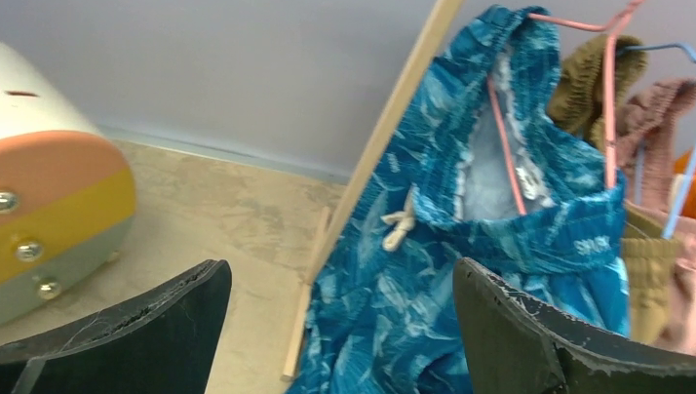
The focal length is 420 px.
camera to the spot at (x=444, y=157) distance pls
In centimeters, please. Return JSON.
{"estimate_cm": 41}
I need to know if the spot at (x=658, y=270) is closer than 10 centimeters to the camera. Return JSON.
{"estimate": false}
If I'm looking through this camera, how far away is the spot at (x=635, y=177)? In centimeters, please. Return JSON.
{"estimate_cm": 41}
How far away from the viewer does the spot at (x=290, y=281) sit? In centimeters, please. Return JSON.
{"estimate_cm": 60}
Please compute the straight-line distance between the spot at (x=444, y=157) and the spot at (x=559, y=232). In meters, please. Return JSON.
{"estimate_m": 0.19}
